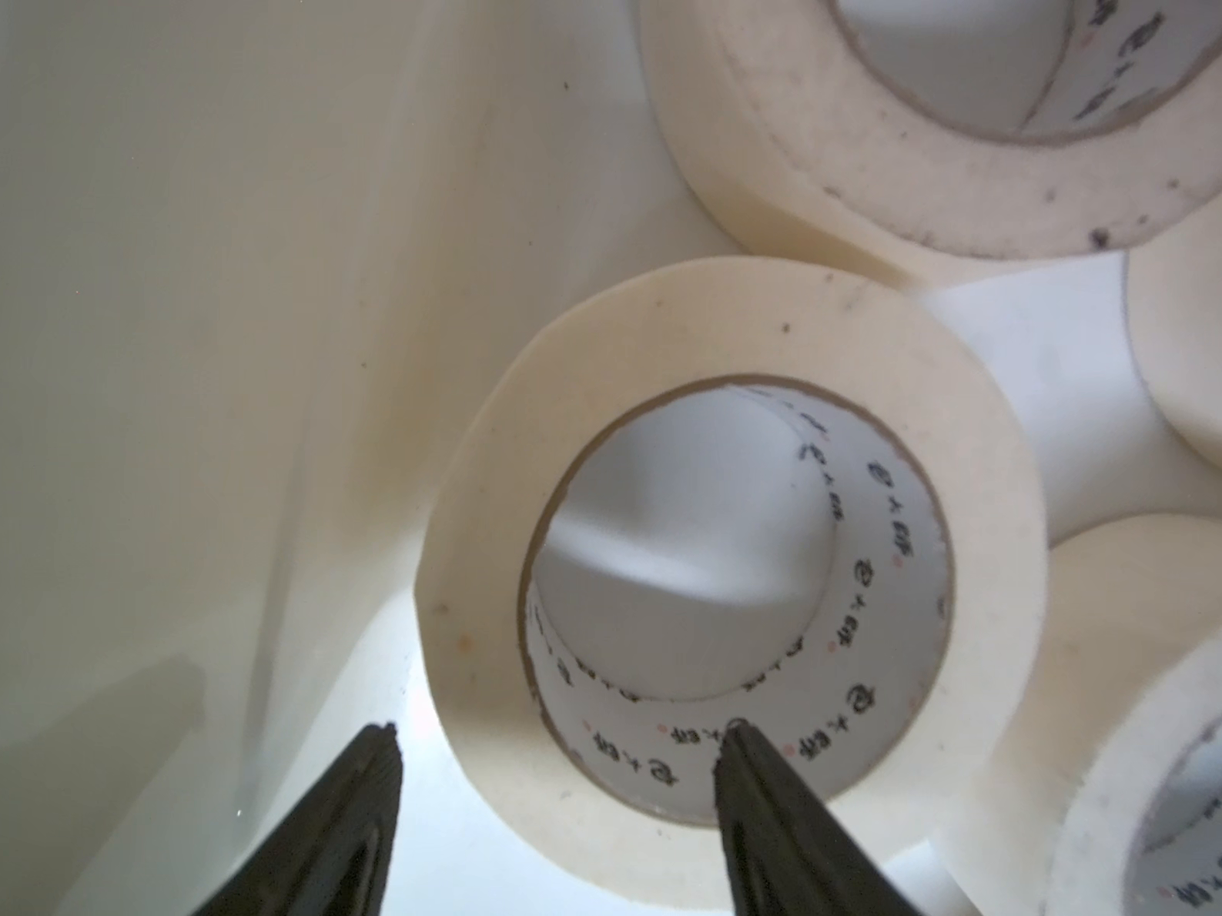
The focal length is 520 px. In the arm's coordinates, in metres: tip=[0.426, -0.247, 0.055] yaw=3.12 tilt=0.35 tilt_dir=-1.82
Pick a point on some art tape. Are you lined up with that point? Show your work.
Art tape: pixel (896, 559)
Spot straight below the gripper: (561, 750)
Gap right in the image ≈ 0.070 m
Gap up in the image ≈ 0.030 m
Image right, in the arm's axes = (cos(yaw), sin(yaw)) = (cos(3.12), sin(3.12)) = (-1.000, 0.022)
Image up, in the arm's axes = (-sin(yaw), cos(yaw)) = (-0.022, -1.000)
Move = gap right * image right + gap up * image up = 0.070 * (-1.000, 0.022) + 0.030 * (-0.022, -1.000) = (-0.071, -0.028) m
Goal = tip + move = (0.426, -0.247) + (-0.071, -0.028) = (0.355, -0.275) m
Length of the move = sqrt((-0.071)^2 + (-0.028)^2) = 0.076 m
Lined up (within 0.02 m)? 0.076 >= 0.02, so no
